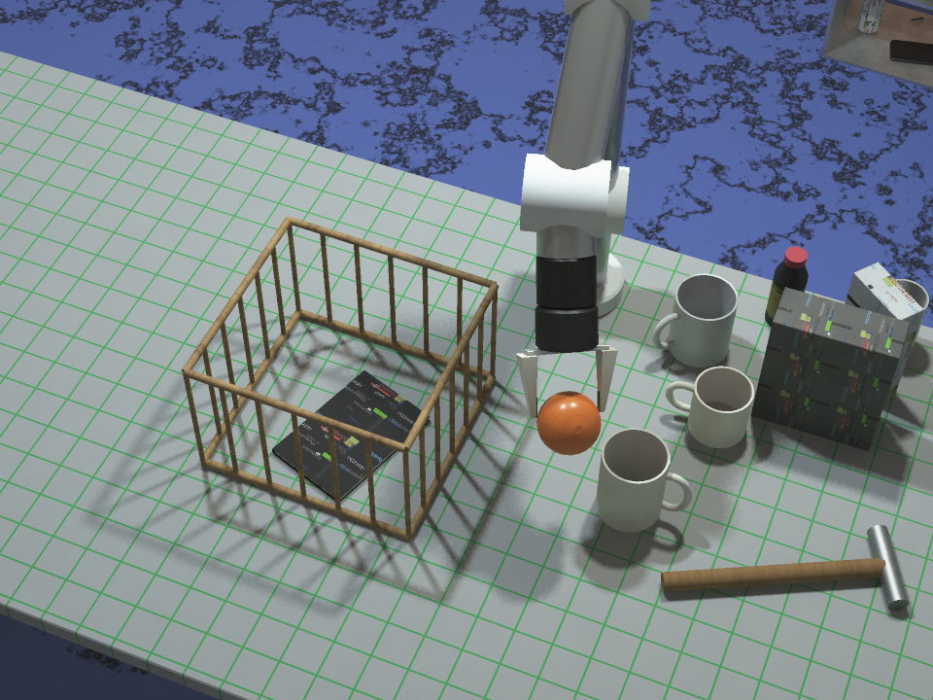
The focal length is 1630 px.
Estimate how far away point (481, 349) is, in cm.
214.5
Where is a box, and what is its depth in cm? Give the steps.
Location: (828, 367)
Endpoints: (766, 351), (889, 387)
Size in pixels = √((889 − 766)² + (387 − 351)²) = 128 px
Actual size ≈ 16.2 cm
Distance = focal length × actual size / size in pixels = 1630 × 16.2 / 128 = 206.3 cm
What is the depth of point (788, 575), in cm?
204.5
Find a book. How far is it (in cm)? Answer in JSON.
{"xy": [358, 410], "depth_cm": 222.1}
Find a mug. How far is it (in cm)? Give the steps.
Location: (636, 464)
Endpoints: (610, 435), (654, 521)
Size in pixels = √((654 − 610)² + (521 − 435)²) = 97 px
Actual size ≈ 12.6 cm
Distance = focal length × actual size / size in pixels = 1630 × 12.6 / 97 = 211.7 cm
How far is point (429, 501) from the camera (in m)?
2.13
